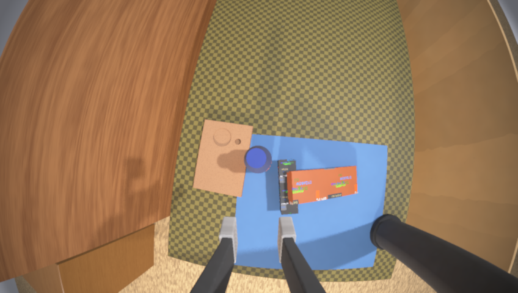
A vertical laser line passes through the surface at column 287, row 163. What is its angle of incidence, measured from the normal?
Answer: 0 deg
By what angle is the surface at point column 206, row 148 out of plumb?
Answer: 90 deg
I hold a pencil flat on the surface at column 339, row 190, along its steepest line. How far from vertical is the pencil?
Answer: 68 deg
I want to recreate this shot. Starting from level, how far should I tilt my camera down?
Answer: 83 deg
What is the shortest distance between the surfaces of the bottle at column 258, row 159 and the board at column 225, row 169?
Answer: 4 millimeters
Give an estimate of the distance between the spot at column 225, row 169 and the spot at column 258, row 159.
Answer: 159 millimeters
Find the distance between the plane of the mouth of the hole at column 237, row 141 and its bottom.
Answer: 7 millimeters
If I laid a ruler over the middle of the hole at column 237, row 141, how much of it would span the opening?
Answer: 13 millimeters
